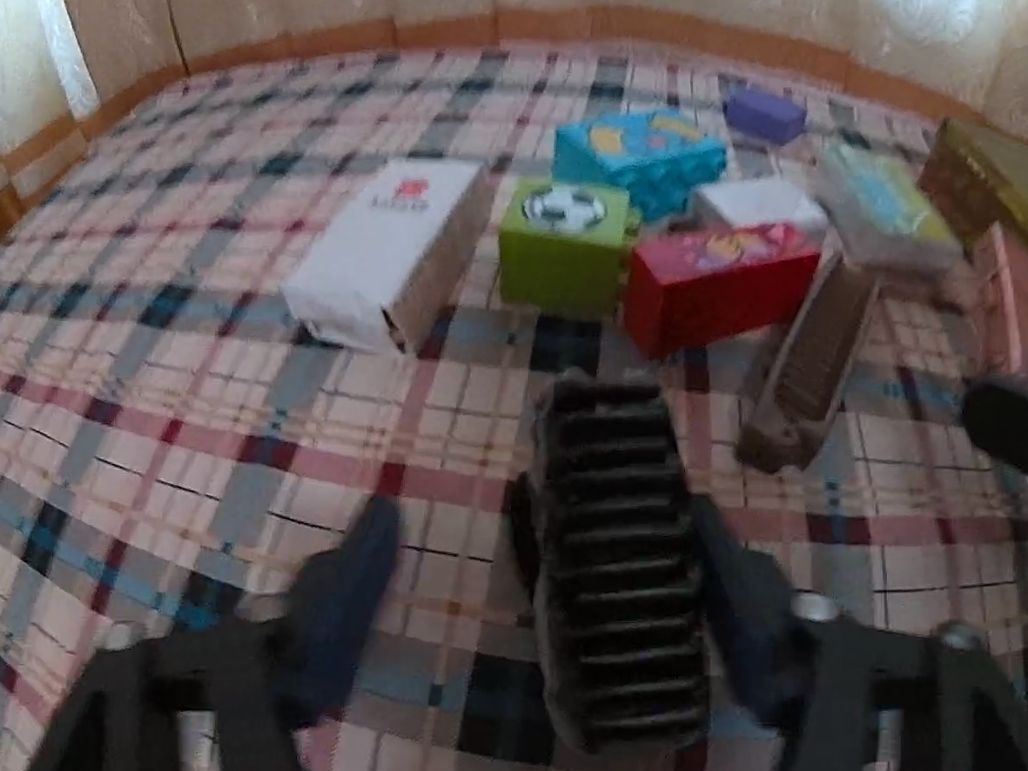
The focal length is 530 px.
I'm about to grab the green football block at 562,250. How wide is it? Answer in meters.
Somewhere near 0.040 meters.

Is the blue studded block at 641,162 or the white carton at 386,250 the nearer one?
I'd say the white carton.

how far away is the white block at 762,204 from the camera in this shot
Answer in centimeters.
The depth is 18.6 centimeters.

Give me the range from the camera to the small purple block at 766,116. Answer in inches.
The camera is 10.1 inches from the small purple block at 766,116.

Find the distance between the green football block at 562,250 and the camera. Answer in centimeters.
15.7 centimeters or so.

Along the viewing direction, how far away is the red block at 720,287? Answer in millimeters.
Somewhere near 149 millimeters.

